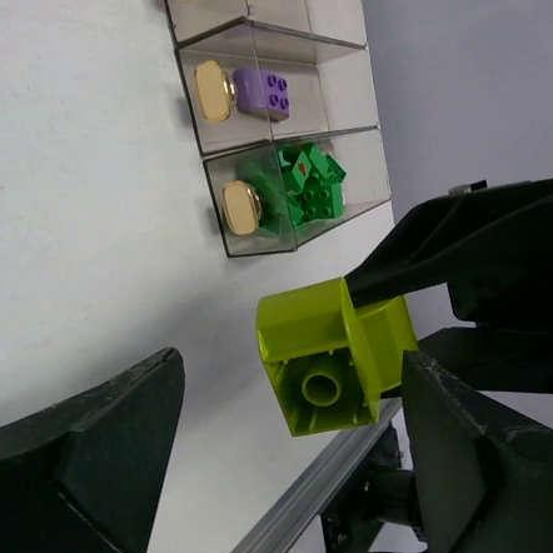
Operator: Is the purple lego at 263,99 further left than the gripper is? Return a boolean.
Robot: True
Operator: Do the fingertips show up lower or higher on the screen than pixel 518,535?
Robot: The fingertips are higher in the 2D image.
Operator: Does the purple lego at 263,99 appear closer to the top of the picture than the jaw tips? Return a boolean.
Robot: True.
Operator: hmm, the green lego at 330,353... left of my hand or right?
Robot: It's right for the green lego at 330,353.
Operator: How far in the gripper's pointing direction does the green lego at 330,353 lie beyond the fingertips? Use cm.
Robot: About 0.8 cm.
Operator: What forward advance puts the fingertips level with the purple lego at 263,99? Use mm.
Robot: 238 mm from the fingertips.
